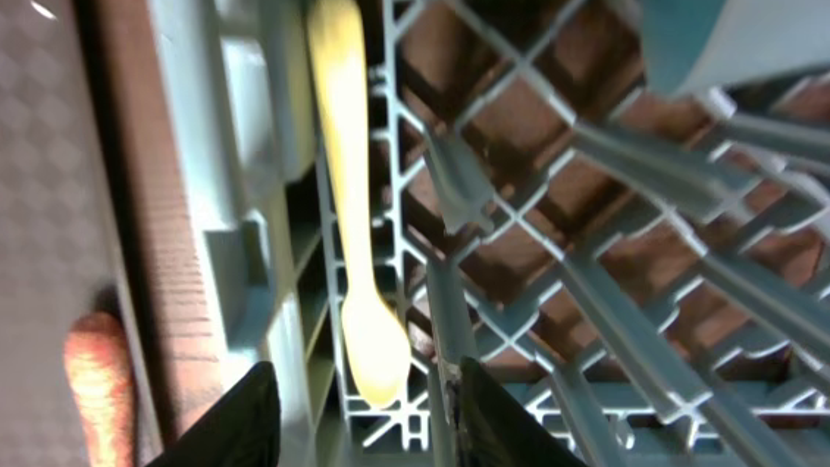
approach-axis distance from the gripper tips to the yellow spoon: 9.2 cm
